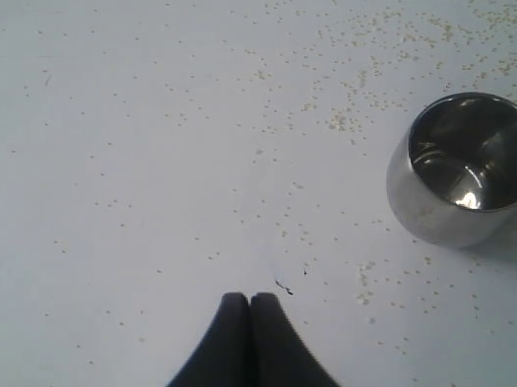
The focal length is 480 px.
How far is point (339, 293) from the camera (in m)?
0.305
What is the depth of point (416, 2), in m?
0.372
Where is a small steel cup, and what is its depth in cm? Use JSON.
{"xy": [472, 160], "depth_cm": 30.1}
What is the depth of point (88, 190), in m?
0.352
